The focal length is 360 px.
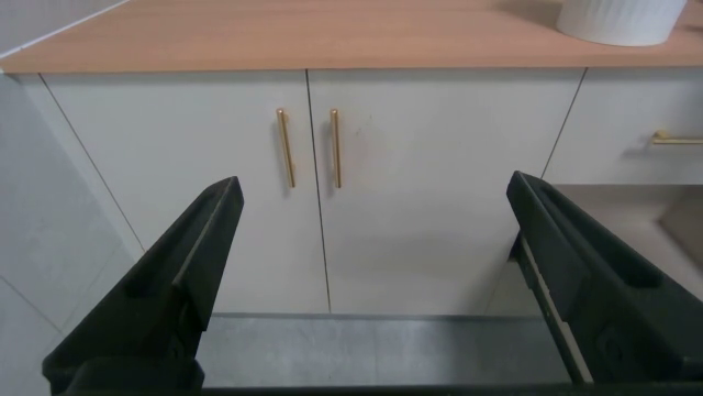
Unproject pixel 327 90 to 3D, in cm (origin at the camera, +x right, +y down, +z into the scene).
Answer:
(-3.3, -16.7, 53.1)

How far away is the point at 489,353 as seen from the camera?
0.991 metres

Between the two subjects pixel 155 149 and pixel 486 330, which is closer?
pixel 155 149

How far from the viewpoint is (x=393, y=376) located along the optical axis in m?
0.942

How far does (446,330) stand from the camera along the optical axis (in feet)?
3.430

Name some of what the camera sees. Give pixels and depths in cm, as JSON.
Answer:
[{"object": "cabinet doors", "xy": [308, 209], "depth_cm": 69.9}]

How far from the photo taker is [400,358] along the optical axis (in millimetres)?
986

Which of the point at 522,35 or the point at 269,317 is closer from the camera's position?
the point at 522,35

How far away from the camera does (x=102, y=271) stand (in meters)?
0.698

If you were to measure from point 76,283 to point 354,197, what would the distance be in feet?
1.723

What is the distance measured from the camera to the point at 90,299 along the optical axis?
667mm

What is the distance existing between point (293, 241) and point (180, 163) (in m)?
0.271

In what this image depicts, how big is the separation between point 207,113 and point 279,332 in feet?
2.339

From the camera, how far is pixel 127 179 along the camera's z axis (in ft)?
2.113

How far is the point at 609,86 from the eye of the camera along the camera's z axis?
1.729ft

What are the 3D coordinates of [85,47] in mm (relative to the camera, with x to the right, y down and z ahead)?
(-406, -237, 539)

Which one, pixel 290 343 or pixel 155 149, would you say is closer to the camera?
pixel 155 149

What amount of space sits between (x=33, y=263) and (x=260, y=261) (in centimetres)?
39.1
